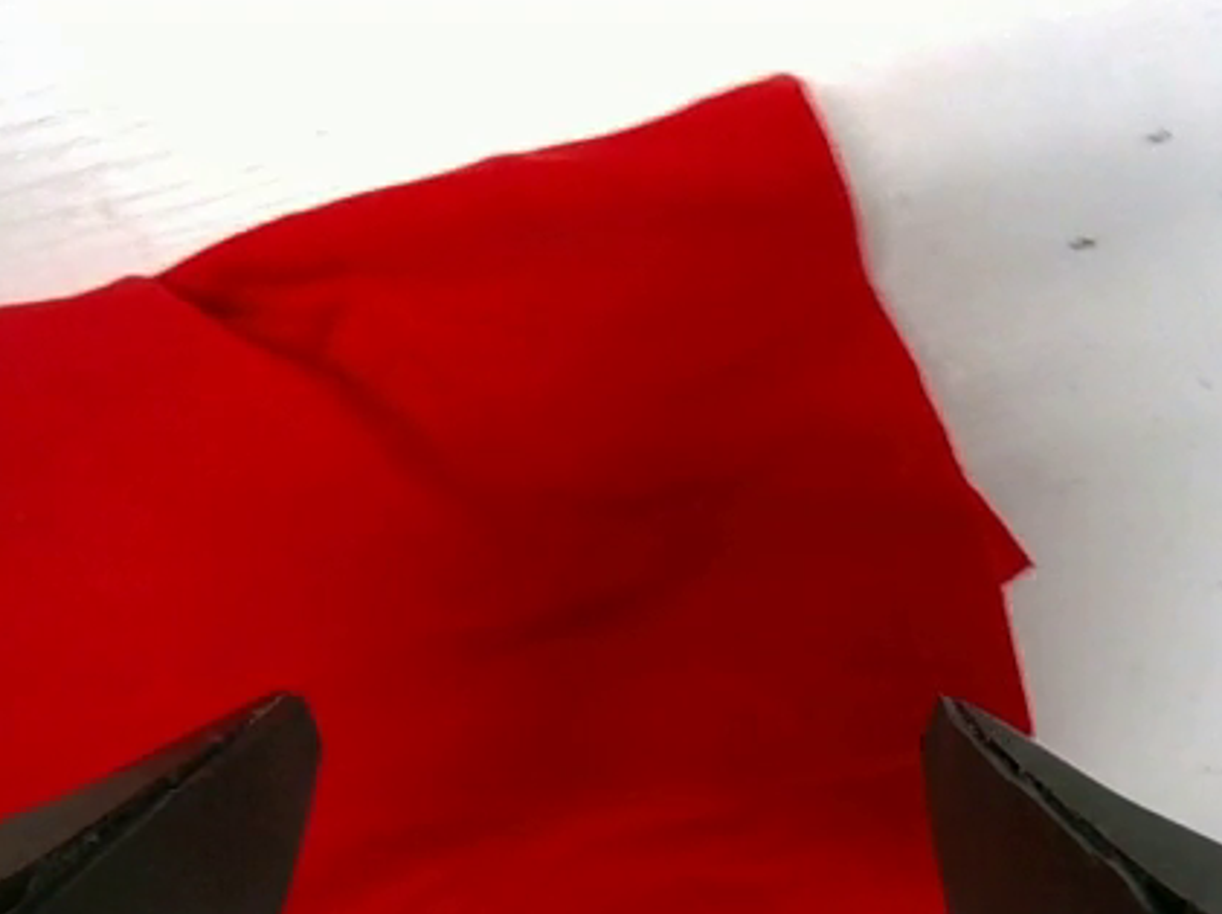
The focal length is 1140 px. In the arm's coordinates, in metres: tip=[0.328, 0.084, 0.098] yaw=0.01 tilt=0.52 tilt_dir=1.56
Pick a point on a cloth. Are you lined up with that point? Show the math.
Cloth: pixel (538, 462)
Spot straight below the gripper: (629, 527)
Offset right in the picture ≈ -0.018 m
Offset up in the picture ≈ 0.014 m
Picture right, in the arm's axes = (cos(yaw), sin(yaw)) = (cos(0.01), sin(0.01)) = (1.000, 0.010)
Picture up, in the arm's axes = (-sin(yaw), cos(yaw)) = (-0.010, 1.000)
Move = offset right · picture right + offset up · picture up = -0.018 · (1.000, 0.010) + 0.014 · (-0.010, 1.000) = (-0.018, 0.014) m
Target = tip + move = (0.328, 0.084) + (-0.018, 0.014) = (0.310, 0.098) m
Length of the move = √((-0.018)² + 0.014²) = 0.023 m
Lined up (within 0.02 m)? 0.023 ≥ 0.02, so no
